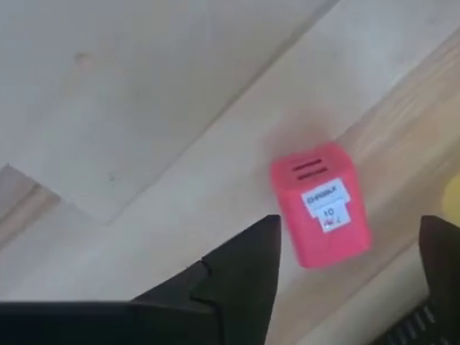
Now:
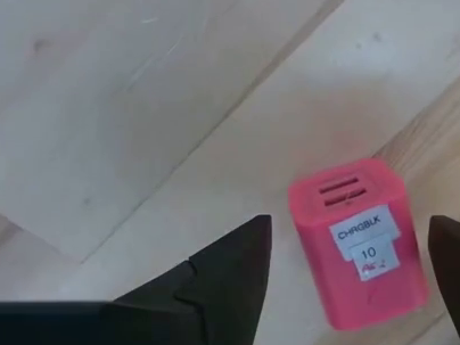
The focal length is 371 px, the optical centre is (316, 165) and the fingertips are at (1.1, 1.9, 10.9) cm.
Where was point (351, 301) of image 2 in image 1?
[316, 247]
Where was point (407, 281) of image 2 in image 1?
[356, 232]
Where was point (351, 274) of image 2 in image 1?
[316, 228]
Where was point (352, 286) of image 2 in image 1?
[317, 236]
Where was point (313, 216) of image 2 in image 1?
[289, 187]
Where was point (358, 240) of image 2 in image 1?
[321, 204]
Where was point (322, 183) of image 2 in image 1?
[295, 163]
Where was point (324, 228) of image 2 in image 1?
[297, 195]
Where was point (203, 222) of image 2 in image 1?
[202, 192]
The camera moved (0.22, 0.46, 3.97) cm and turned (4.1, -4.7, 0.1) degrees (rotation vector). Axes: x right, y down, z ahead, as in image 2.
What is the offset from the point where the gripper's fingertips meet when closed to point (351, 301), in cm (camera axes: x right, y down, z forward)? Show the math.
Match in image 1: (316, 247)
Lens distortion: small
Corrected for the turn = (316, 247) rotated by (-4.1, 4.7, -0.1) degrees = (347, 276)
Shift in y = 276 - 301 = -25 px
Pixels from centre = 276 - 165 = 111 px
Depth = (focal length × move down - pixels from centre × move ahead) / shift = (371 × 0.46 - 111 × 3.97) / (-25) = (170.66 - 440.67) / (-25) = -270.01 / (-25) = 10.8 cm
Right of the camera = (x - centre x) × depth / focal length = (351 - 316) × 10.8 / 371 = 1.0 cm
Down from the camera = (y - centre y) × depth / focal length = (301 - 165) × 10.8 / 371 = 4.0 cm
From the fingertips = (right, down, depth) - fingertips = (1.0, 4.0, 10.8) - (1.1, 1.9, 10.9) = (-0.1, 2.1, -0.1) cm
If I closed now, would that point be between the fingertips? no
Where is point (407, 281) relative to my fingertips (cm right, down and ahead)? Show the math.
Match in image 1: (356, 232)
Lens distortion: small
Corrected for the turn = (356, 232) rotated by (-4.1, 4.7, -0.1) degrees = (388, 261)
Shift in y = 261 - 281 = -20 px
Pixels from centre = 261 - 165 = 96 px
Depth = (focal length × move down - pixels from centre × move ahead) / shift = (371 × 0.46 - 96 × 3.97) / (-20) = (170.66 - 381.12) / (-20) = -210.46 / (-20) = 10.5 cm
Right of the camera = (x - centre x) × depth / focal length = (407 - 316) × 10.5 / 371 = 2.6 cm
Down from the camera = (y - centre y) × depth / focal length = (281 - 165) × 10.5 / 371 = 3.3 cm
From the fingertips = (right, down, depth) - fingertips = (2.6, 3.3, 10.5) - (1.1, 1.9, 10.9) = (1.5, 1.4, -0.4) cm
If I closed now, would that point be between the fingertips? maybe
